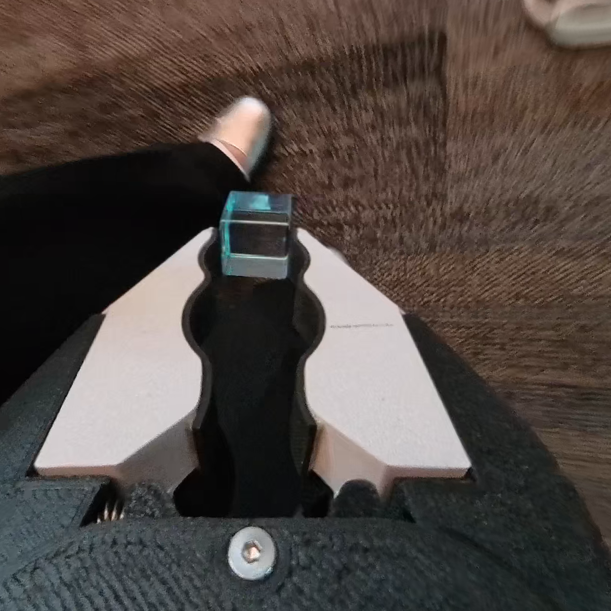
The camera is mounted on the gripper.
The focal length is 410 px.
Input: From where the camera sits, does point <361, 428> lie nearer than point <259, 264>?
Output: yes
Input: Using depth, how far is point <582, 108> from point <573, 435>?
Output: 0.420 metres
Input: Between point <158, 509> and point <573, 435>, how much farther out is the latter?
Output: 0.562 metres
